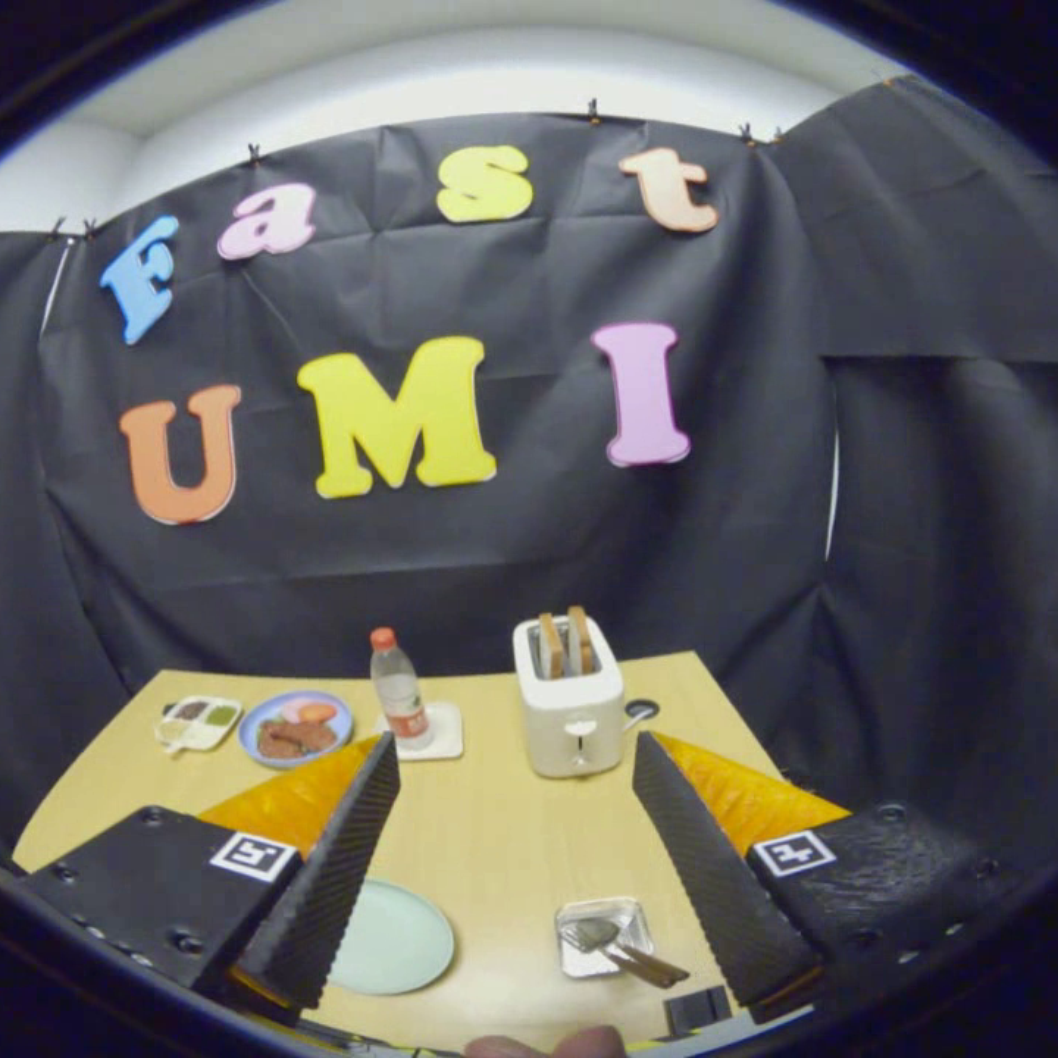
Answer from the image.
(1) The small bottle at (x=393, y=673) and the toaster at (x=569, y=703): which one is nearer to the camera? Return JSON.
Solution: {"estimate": "toaster"}
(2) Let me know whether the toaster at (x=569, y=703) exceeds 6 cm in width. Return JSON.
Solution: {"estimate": true}
